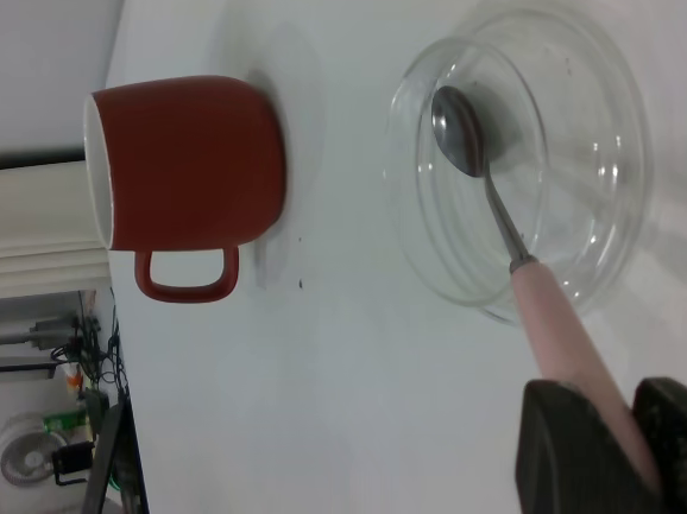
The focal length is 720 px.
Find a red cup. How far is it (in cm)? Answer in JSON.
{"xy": [184, 152], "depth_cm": 34.1}
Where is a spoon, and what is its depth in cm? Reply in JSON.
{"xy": [567, 356], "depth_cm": 12.9}
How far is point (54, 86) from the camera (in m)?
0.82
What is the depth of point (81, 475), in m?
2.23
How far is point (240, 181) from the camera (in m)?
0.35
